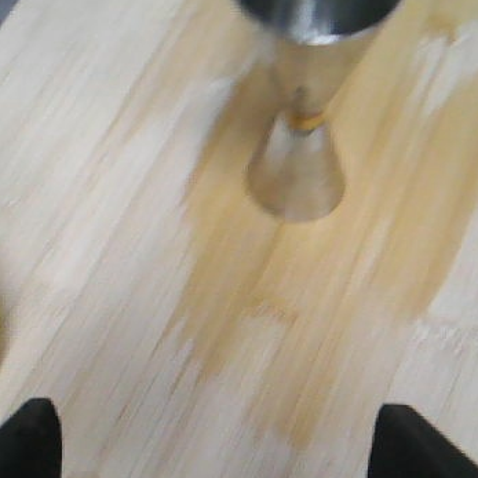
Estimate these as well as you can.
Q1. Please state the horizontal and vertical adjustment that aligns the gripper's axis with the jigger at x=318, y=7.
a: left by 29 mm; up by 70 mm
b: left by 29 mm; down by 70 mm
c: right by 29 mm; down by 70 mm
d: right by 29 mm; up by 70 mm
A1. d

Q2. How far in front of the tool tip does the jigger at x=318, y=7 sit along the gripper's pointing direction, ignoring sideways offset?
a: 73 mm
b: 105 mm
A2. b

